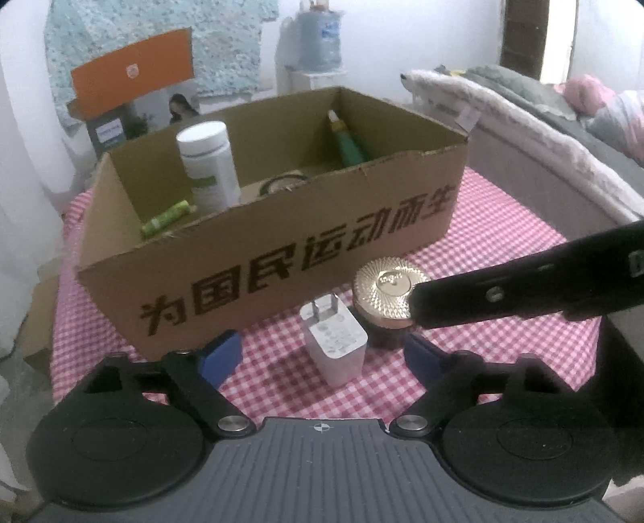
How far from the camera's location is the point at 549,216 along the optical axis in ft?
1.67

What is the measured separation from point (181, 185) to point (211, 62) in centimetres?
150.5

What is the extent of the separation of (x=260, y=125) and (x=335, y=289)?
0.731 feet

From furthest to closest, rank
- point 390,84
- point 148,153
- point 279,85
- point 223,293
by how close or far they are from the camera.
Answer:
point 390,84, point 279,85, point 148,153, point 223,293

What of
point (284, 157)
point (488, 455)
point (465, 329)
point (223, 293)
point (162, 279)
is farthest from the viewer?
point (284, 157)

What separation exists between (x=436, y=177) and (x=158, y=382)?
0.748 ft

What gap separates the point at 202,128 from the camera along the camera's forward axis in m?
0.26

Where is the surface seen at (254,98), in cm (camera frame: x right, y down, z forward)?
(-41.5, -101.4, 159.0)

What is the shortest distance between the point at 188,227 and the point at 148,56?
1.02m

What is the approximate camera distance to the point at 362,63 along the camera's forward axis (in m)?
1.71

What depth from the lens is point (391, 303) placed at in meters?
0.19

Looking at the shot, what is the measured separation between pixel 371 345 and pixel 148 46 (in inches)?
43.41

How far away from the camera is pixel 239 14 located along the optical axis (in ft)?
3.89

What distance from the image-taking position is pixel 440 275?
25.9 cm

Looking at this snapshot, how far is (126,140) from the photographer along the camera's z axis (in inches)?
33.33

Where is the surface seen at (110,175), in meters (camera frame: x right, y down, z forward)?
(-0.214, -0.091, 0.238)

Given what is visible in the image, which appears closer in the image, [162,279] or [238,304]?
[162,279]

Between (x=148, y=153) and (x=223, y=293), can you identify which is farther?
(x=148, y=153)

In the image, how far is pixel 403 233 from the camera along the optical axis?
25.0cm

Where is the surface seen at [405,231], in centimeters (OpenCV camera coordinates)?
(6.9, -3.0, 25.0)

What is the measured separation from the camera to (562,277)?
0.07 metres

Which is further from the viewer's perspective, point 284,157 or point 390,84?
point 390,84

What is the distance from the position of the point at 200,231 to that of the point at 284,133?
252 millimetres
